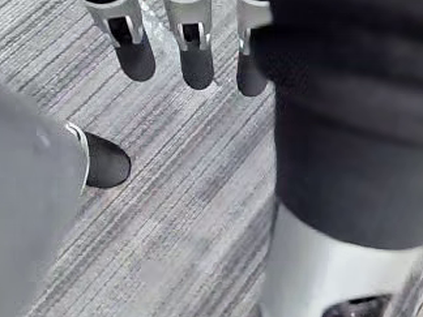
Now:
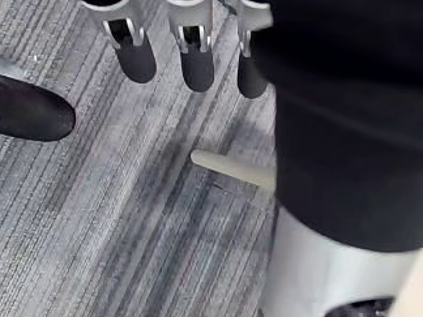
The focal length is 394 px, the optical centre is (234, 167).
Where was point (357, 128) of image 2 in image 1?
on the gripper
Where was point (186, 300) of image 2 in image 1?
out of view
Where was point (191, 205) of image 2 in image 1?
hidden
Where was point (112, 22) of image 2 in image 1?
on the gripper
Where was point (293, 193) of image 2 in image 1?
on the gripper
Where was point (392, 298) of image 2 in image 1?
on the gripper
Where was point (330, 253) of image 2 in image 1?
on the gripper
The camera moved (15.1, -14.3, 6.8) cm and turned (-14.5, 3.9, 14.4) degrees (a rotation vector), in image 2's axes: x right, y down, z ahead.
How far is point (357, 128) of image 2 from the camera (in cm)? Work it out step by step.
In image 1: it moves with the camera, so can't triangulate
Depth by eye ≈ 5.9 cm
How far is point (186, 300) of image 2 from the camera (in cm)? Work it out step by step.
In image 1: out of view, so can't triangulate
Depth by eye ≈ 64.3 cm
